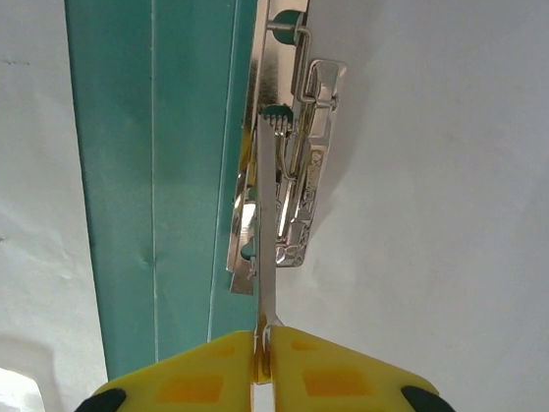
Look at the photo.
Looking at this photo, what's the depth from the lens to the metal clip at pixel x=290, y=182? Roughly 112 millimetres.
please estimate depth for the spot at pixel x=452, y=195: Roughly 134 millimetres.
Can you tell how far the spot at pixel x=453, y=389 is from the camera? Roughly 196 millimetres.
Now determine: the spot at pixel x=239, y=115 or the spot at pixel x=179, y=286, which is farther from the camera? The spot at pixel x=179, y=286.
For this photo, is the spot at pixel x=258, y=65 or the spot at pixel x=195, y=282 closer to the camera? The spot at pixel x=258, y=65.
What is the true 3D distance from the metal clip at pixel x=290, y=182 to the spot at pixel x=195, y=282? Roughly 52 millimetres.
